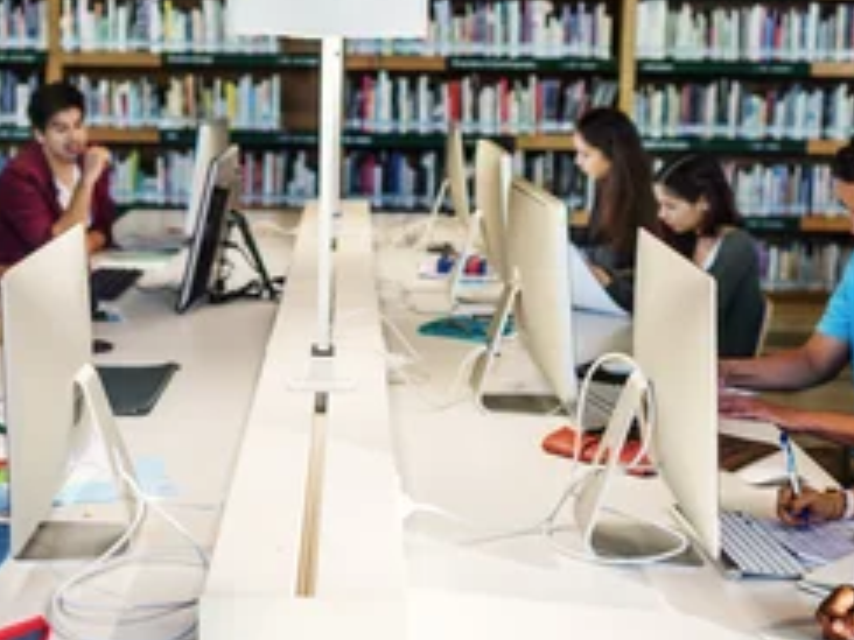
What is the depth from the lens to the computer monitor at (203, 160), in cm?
491.0
